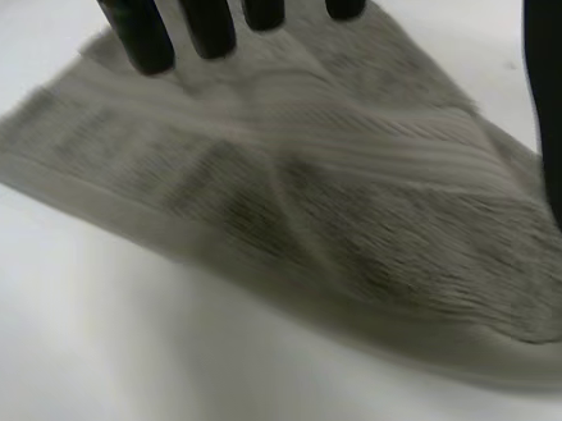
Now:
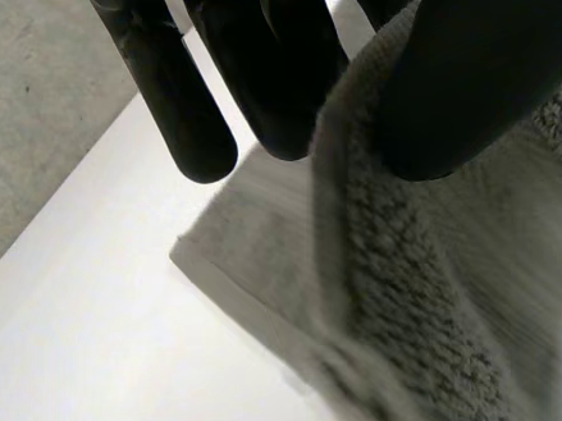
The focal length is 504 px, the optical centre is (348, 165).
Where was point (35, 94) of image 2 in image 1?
out of view
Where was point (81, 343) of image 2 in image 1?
out of view
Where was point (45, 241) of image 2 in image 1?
out of view
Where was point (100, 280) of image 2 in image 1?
out of view
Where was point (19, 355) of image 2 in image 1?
out of view
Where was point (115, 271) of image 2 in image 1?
out of view
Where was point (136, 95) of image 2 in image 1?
out of view
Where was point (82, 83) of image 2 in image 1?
out of view
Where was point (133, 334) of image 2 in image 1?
out of view
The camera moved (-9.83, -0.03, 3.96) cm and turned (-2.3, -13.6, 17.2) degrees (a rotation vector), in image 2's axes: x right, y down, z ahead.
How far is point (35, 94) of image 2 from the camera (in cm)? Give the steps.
Match in image 1: out of view, so can't triangulate
Depth ≈ 60.1 cm
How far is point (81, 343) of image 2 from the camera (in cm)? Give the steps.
Match in image 1: out of view, so can't triangulate
Depth ≈ 39.5 cm
